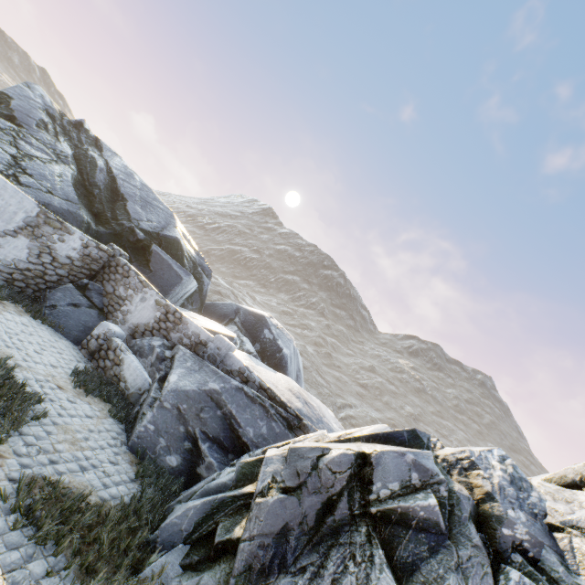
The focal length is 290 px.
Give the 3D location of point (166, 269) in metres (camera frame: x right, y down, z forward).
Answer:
(-6.20, -1.15, 14.44)

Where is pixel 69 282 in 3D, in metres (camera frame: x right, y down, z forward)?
(-8.43, -0.36, 11.03)

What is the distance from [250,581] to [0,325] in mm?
8711

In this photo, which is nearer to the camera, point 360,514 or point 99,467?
point 360,514

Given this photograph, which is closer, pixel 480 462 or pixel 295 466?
pixel 295 466

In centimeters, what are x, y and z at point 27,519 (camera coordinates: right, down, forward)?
(-375, 322, 414)

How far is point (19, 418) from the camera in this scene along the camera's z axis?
536cm

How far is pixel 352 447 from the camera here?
207 inches

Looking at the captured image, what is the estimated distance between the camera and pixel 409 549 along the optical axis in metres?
4.00

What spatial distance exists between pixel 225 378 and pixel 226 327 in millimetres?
9383

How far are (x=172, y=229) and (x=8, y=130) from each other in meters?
7.59

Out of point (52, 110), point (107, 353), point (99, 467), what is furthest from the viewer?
point (52, 110)

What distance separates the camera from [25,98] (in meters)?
14.9

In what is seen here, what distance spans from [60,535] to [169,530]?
62.8 inches

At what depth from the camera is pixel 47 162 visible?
1284 cm

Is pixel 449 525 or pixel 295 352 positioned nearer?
pixel 449 525

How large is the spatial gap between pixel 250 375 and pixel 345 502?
212 inches

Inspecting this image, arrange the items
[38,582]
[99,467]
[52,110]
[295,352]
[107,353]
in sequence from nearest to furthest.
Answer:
[38,582] < [99,467] < [107,353] < [52,110] < [295,352]

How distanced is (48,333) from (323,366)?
146ft

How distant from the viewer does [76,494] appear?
485 cm

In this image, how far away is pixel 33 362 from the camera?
292 inches

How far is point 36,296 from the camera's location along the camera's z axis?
409 inches

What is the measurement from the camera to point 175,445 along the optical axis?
736cm
